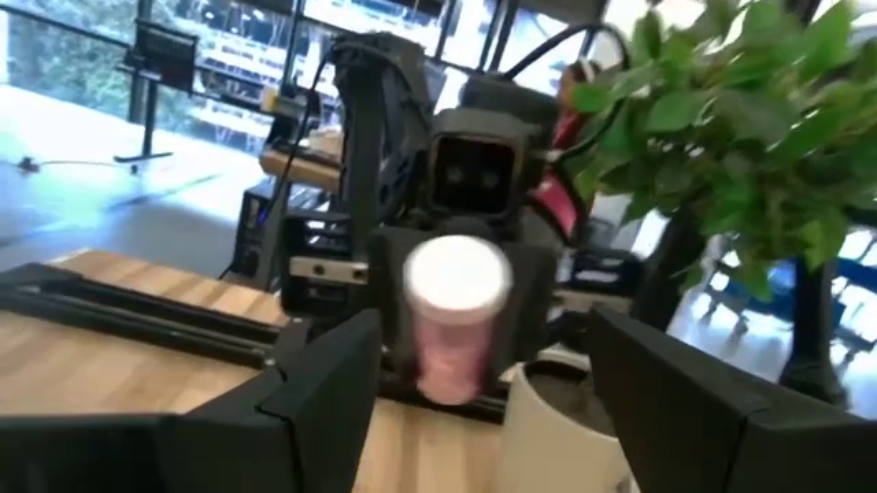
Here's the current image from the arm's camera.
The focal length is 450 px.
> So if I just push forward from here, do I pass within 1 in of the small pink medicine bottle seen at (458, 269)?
Yes
